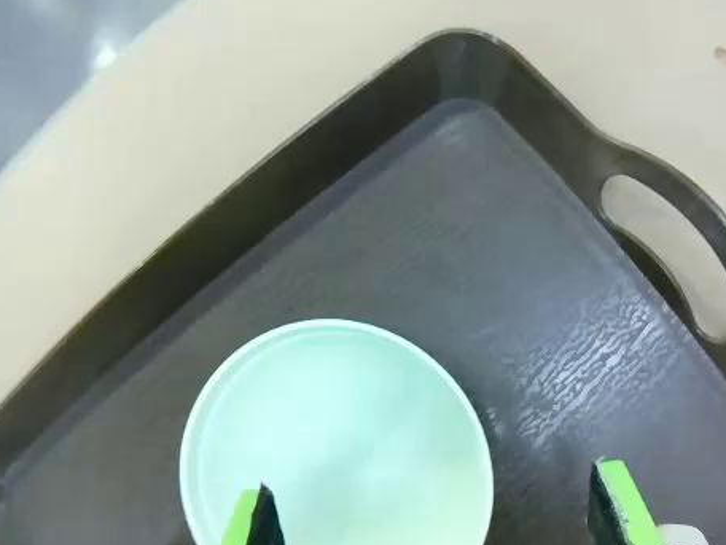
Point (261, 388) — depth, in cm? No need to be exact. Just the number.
20

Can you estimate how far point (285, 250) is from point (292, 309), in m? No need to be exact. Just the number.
0.03

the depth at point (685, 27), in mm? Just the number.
248

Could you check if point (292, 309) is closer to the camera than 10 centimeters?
no

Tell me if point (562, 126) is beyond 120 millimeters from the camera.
yes

